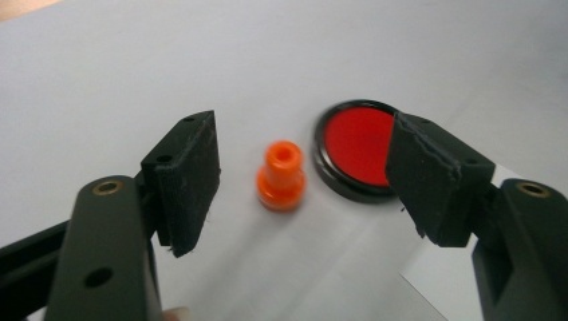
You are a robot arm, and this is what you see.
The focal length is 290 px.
1. quick check: the point at x=24, y=91 or the point at x=444, y=285 closer to cam?
The point at x=444, y=285.
2. Determine whether the point at x=273, y=115 is located at a distance greater than 100 mm from the camera. Yes or no?
Yes.
3. Distance of the point at x=486, y=54 from the lens?
About 243 mm.
4. At what distance from the camera does the point at x=320, y=272 appear?
About 142 mm.
